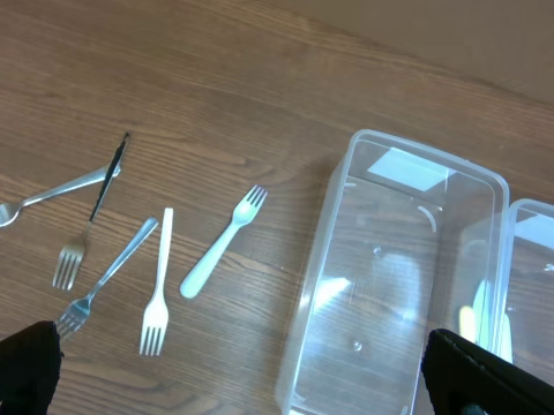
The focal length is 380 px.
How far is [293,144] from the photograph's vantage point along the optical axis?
1.665ft

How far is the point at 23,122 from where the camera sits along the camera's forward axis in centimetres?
44.1

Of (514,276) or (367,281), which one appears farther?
(514,276)

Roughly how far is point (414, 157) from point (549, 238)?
21.3cm

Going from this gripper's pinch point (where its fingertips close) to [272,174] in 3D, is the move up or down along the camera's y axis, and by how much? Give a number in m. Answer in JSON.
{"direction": "up", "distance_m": 0.077}

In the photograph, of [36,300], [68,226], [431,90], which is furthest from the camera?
[431,90]

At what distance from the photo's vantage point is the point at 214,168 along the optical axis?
475 millimetres

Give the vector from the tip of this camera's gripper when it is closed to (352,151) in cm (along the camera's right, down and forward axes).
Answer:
(8.9, -9.4, 31.6)

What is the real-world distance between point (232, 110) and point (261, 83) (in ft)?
0.197

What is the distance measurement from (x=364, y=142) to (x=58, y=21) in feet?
1.455

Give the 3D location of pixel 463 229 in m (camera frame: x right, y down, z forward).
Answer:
(0.231, 0.028, 0.488)

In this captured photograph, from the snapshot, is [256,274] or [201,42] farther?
[201,42]

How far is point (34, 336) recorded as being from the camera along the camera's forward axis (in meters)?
0.080

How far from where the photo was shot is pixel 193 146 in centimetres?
47.8

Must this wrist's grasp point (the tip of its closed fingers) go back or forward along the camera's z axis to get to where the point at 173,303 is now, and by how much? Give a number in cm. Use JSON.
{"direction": "forward", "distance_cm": 32.5}

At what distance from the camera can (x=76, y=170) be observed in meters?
0.439

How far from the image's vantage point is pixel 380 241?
49.3 cm

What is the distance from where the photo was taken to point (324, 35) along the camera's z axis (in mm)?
570

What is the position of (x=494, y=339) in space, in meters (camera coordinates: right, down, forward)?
(0.212, 0.129, 0.384)

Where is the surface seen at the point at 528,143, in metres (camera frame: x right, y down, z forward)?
(0.369, -0.095, 0.585)

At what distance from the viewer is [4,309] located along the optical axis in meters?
0.381

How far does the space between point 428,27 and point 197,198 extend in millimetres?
397

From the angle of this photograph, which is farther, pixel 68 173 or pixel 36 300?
pixel 68 173

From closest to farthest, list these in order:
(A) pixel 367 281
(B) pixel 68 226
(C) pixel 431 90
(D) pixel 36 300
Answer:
(D) pixel 36 300, (B) pixel 68 226, (A) pixel 367 281, (C) pixel 431 90

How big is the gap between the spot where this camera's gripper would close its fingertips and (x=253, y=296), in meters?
0.354

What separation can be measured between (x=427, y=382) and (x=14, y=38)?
1.981 ft

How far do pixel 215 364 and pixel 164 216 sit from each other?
18.1cm
